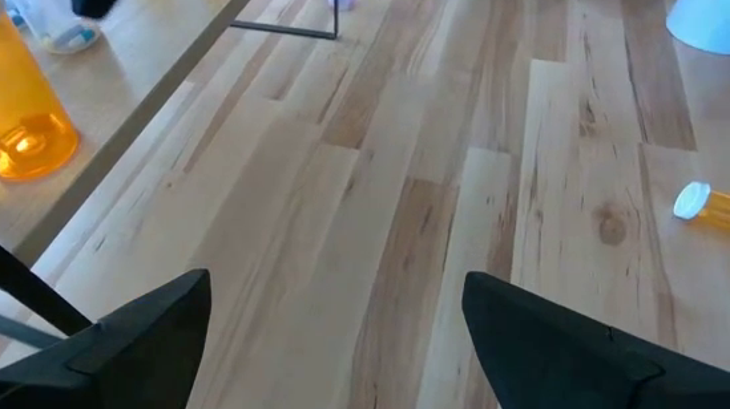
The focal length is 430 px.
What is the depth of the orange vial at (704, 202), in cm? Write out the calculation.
Physical size ~ 2.6 cm
Edge pixels: (700, 220), (709, 185)
Apparent size = sqrt((709 - 700)**2 + (220 - 185)**2) = 36 px
Distance = focal length * physical size / apparent size = 430 * 2.6 / 36 = 31.1 cm
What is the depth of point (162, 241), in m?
0.339
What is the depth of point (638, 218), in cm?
32.1
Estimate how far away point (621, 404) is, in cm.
6.2
